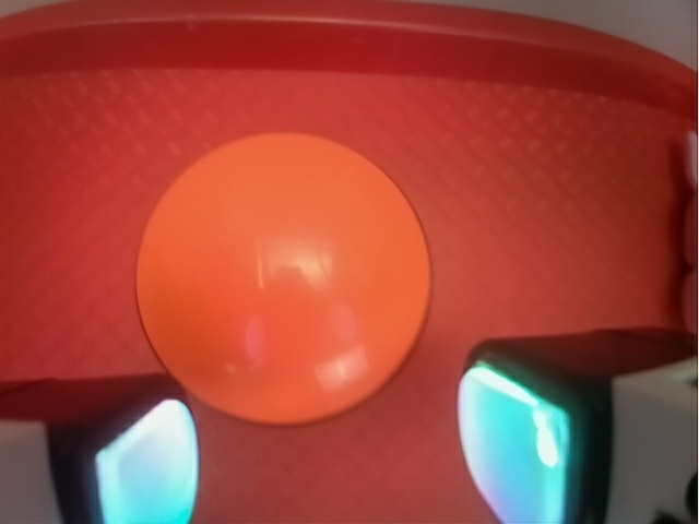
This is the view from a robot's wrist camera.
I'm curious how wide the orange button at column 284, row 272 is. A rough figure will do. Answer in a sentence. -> Measured across, the orange button at column 284, row 272 comes to 7 centimetres.
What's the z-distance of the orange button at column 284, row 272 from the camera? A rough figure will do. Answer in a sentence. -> The distance from the camera to the orange button at column 284, row 272 is 9 centimetres.
